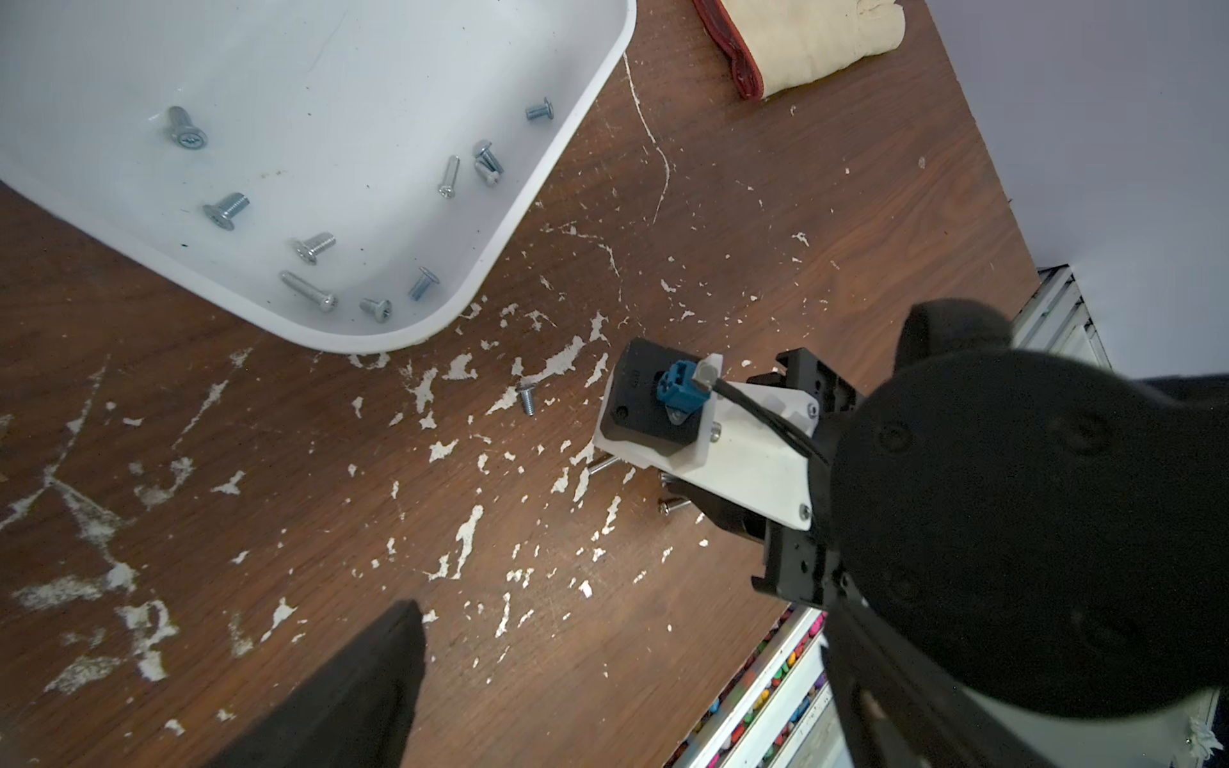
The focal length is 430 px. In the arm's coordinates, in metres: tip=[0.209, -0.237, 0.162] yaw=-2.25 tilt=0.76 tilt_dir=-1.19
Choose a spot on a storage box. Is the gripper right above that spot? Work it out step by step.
Storage box: pixel (331, 79)
Going straight down, the gripper lands at: (501, 529)
Offset right in the picture ~ -0.094 m
Offset up in the picture ~ 0.211 m
Picture right, in the arm's axes = (cos(yaw), sin(yaw)) = (cos(-2.25), sin(-2.25)) = (-0.628, -0.778)
Picture up, in the arm's axes = (-sin(yaw), cos(yaw)) = (0.778, -0.628)
Move = offset right * picture right + offset up * picture up = -0.094 * (-0.628, -0.778) + 0.211 * (0.778, -0.628) = (0.223, -0.059) m
Goal = tip + move = (0.209, -0.237) + (0.223, -0.059) = (0.432, -0.296) m
Length of the move = sqrt(0.223**2 + (-0.059)**2) = 0.231 m
Lined up (within 0.02 m)? 0.231 >= 0.02, so no
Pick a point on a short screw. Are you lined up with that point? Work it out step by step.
Short screw: pixel (526, 399)
Going straight down, the gripper lands at: (501, 529)
Offset right in the picture ~ 0.010 m
Offset up in the picture ~ 0.065 m
Picture right, in the arm's axes = (cos(yaw), sin(yaw)) = (cos(-2.25), sin(-2.25)) = (-0.628, -0.778)
Picture up, in the arm's axes = (-sin(yaw), cos(yaw)) = (0.778, -0.628)
Move = offset right * picture right + offset up * picture up = 0.010 * (-0.628, -0.778) + 0.065 * (0.778, -0.628) = (0.044, -0.049) m
Goal = tip + move = (0.209, -0.237) + (0.044, -0.049) = (0.253, -0.286) m
Length of the move = sqrt(0.044**2 + (-0.049)**2) = 0.066 m
Lined up (within 0.02 m)? 0.066 >= 0.02, so no
